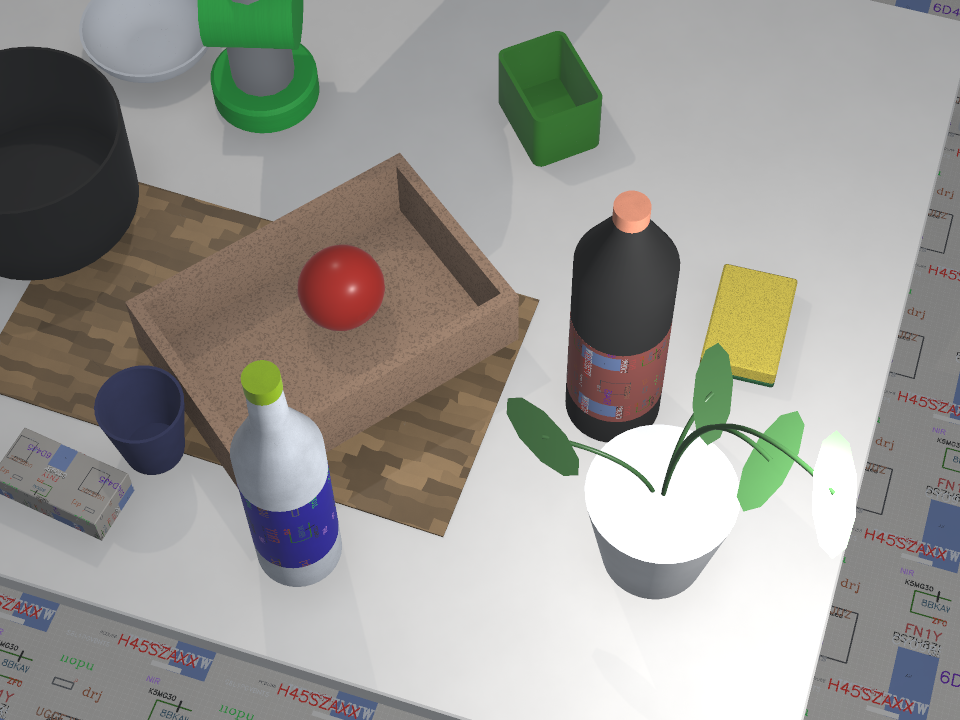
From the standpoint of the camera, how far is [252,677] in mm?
2547

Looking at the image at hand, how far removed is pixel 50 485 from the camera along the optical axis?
1.624 m

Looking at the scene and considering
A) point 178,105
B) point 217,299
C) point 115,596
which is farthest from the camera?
point 178,105

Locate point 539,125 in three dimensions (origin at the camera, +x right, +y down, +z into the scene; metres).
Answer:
(0.058, -0.229, 1.784)

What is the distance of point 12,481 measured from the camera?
162.6cm

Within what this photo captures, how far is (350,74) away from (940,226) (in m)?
1.345

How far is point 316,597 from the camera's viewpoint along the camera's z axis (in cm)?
160.3

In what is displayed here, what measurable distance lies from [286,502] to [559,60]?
629 millimetres

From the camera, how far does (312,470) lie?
145.4 cm

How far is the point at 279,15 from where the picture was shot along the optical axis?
1.739m

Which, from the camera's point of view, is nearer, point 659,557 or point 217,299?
point 659,557

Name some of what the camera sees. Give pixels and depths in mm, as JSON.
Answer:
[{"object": "bowl", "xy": [142, 38], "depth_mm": 1929}, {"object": "box", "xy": [64, 483], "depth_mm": 1625}]

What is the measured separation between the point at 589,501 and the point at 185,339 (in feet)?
1.479

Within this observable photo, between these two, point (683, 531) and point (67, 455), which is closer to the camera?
point (683, 531)

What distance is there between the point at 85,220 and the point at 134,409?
0.197 m

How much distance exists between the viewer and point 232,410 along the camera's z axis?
1.694 m

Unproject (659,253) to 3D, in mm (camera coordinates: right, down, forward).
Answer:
(144, -86, 1467)

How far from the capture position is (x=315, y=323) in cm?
174.2
